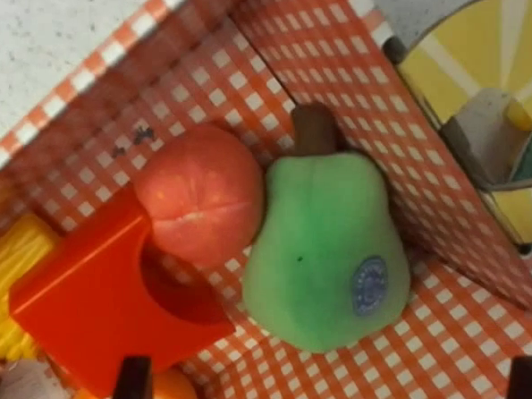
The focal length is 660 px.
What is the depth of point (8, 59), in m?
0.261
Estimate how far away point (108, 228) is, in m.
0.253
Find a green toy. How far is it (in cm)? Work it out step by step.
Pixel: (327, 267)
Opposite edges: (311, 350), (355, 152)
Size in pixels = √((355 - 311)² + (350 - 152)²) = 203 px
True size ≈ 7.7 cm
Distance from the camera = focal length × true size / size in pixels = 660 × 7.7 / 203 = 25.0 cm
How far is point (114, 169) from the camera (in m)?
0.283
